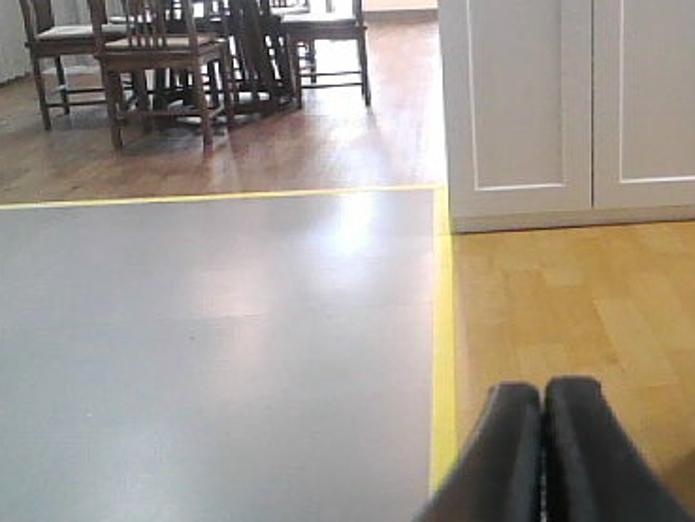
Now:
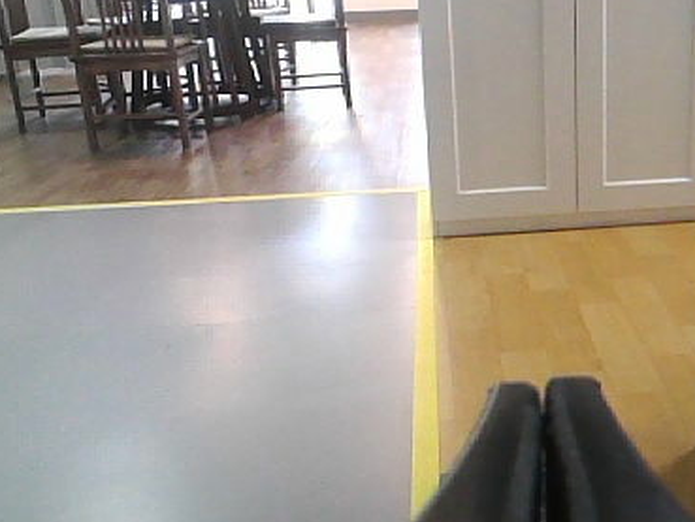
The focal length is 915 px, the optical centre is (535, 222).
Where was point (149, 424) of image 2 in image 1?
[173, 414]
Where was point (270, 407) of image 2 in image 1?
[290, 399]
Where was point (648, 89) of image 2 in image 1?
[665, 88]
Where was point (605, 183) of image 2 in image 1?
[621, 181]
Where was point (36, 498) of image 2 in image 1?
[63, 484]
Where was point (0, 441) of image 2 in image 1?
[28, 429]
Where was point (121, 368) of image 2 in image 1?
[145, 359]
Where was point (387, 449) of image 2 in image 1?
[404, 440]
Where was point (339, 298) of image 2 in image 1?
[358, 293]
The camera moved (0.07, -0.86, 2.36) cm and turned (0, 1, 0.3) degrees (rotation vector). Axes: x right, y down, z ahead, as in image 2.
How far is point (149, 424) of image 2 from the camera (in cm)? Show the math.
Match in image 1: (173, 414)
Lens distortion: small
With the camera's turn undone = (173, 414) rotated by (0, -1, -0.3) degrees = (155, 417)
Disparity in y = 417 - 424 = -7 px, too small to triangulate
Estimated depth ≈ 187.6 cm
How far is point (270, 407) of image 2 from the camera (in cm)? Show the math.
Match in image 1: (290, 399)
Lens distortion: small
With the camera's turn undone = (290, 399) rotated by (0, -1, -0.3) degrees = (274, 401)
Disparity in y = 401 - 407 = -6 px, too small to triangulate
Estimated depth ≈ 190.6 cm
